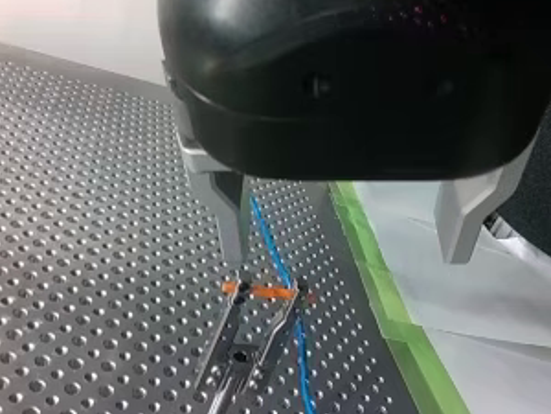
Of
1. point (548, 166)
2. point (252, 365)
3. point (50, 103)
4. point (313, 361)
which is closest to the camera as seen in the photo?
point (252, 365)

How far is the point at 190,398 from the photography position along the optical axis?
0.370 m

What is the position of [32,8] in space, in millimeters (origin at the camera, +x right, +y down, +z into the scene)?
(-458, -374, 1093)

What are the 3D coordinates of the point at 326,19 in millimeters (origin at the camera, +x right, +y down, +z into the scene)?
(7, -25, 74)

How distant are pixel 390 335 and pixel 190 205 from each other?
0.237m

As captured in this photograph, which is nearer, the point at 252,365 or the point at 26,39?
the point at 252,365

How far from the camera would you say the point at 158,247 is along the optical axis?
19.56 inches

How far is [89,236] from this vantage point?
0.478 metres

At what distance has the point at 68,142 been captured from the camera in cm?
60.1

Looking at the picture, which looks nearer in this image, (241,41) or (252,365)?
(241,41)

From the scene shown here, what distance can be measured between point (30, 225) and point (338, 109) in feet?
1.436

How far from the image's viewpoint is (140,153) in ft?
2.081

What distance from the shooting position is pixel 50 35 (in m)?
1.059

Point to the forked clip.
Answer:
[261, 295]

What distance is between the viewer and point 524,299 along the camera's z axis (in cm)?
66.3

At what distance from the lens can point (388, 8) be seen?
0.073 metres

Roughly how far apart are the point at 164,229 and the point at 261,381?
29.6cm
